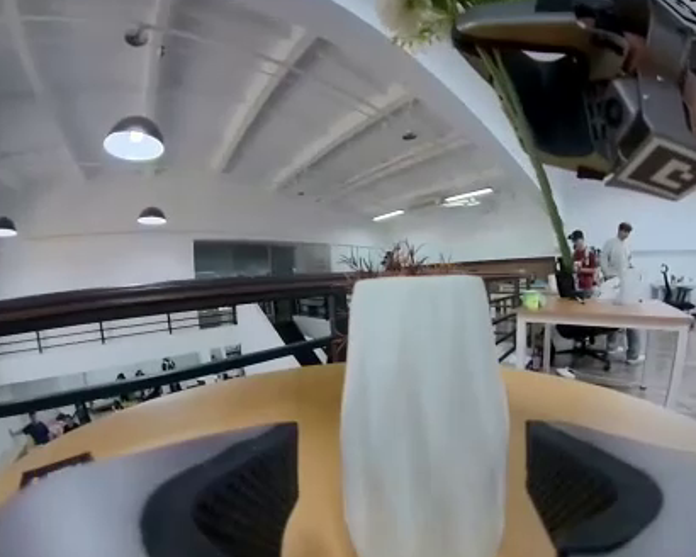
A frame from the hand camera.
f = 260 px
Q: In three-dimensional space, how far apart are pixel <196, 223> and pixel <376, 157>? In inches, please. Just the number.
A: 156.6
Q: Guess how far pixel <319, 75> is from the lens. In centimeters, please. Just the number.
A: 287.0
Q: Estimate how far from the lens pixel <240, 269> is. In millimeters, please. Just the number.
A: 6197
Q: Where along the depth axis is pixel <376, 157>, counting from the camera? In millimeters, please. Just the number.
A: 4854
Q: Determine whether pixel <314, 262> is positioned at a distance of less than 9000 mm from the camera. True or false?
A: true
